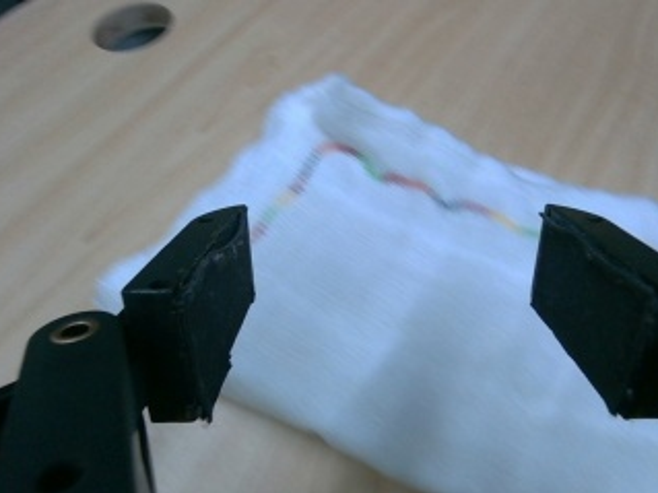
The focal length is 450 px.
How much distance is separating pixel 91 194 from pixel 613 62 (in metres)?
0.278

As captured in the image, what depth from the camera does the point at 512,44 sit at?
24.6 cm

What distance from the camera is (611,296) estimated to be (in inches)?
2.81

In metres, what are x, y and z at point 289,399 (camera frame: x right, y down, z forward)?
(-0.014, 0.054, 0.161)

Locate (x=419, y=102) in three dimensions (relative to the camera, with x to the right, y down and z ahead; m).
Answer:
(0.048, -0.075, 0.230)

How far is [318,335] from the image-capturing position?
17.2cm

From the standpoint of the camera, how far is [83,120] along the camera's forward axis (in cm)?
24.9

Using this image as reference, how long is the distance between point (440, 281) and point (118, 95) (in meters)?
0.204

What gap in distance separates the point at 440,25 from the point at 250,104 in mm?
122

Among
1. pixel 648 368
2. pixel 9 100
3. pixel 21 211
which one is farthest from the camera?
pixel 9 100

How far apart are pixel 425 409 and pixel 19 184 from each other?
21.7 cm

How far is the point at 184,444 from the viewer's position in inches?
6.23

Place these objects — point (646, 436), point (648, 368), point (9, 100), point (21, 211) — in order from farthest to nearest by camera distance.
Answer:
point (9, 100), point (21, 211), point (646, 436), point (648, 368)

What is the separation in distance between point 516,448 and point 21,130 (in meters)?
0.279

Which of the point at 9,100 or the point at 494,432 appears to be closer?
the point at 494,432

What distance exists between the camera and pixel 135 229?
0.208m

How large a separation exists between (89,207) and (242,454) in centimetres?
13.7

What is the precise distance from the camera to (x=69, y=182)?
227 millimetres

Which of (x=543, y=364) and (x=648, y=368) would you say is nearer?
(x=648, y=368)

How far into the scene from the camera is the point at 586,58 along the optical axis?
0.234 m

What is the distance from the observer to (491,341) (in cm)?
16.1

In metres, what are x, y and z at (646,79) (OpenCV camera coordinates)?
(0.168, -0.088, 0.222)

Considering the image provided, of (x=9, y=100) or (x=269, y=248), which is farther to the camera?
(x=9, y=100)
